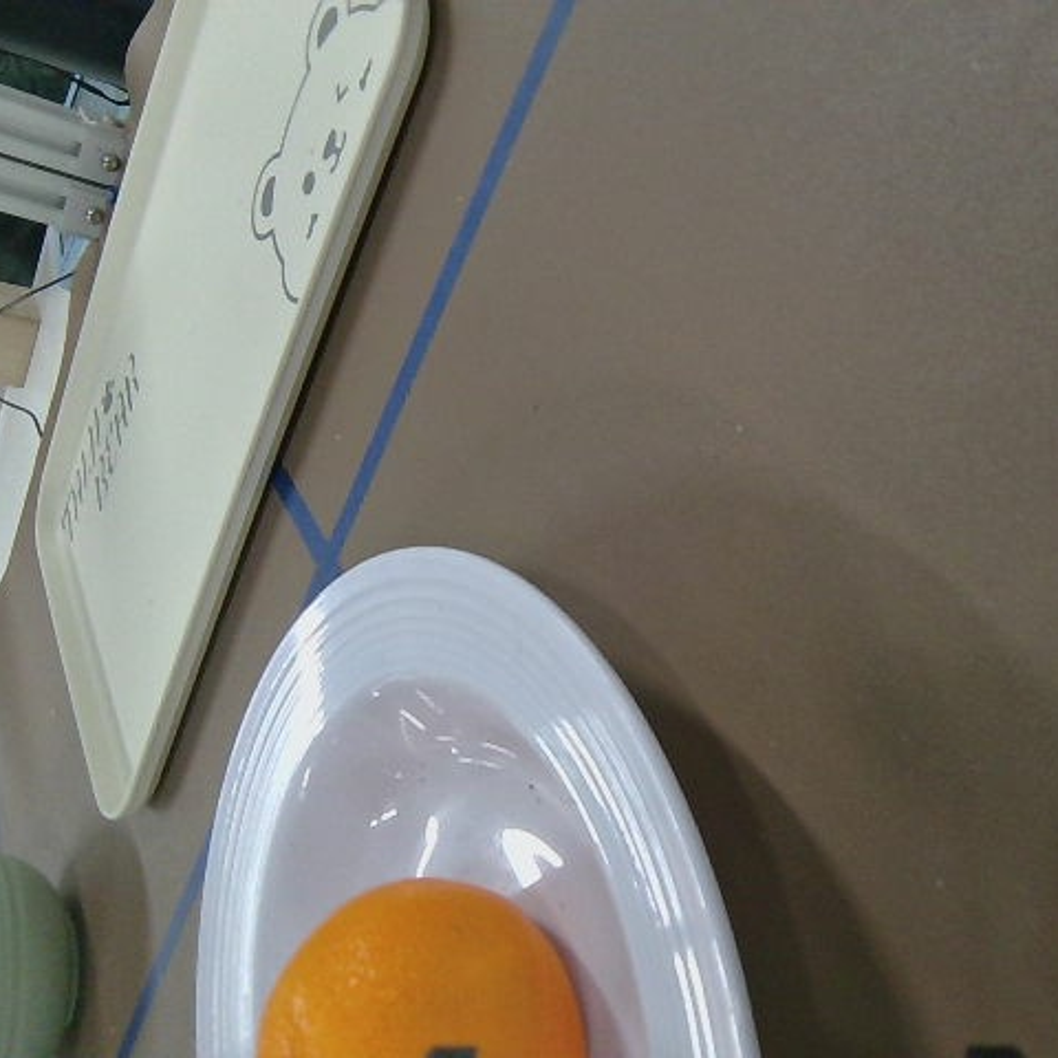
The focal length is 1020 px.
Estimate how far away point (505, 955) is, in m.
0.206
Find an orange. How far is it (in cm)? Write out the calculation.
Pixel: (430, 968)
Edge pixels: (287, 968), (565, 968)
Size in pixels = 565 - 287 = 278 px
Actual size ≈ 5.9 cm
Depth = focal length × actual size / size in pixels = 1020 × 5.9 / 278 = 21.6 cm
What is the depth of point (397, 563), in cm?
24.5
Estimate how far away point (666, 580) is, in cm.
22.7
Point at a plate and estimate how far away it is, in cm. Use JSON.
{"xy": [439, 728], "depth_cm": 24.7}
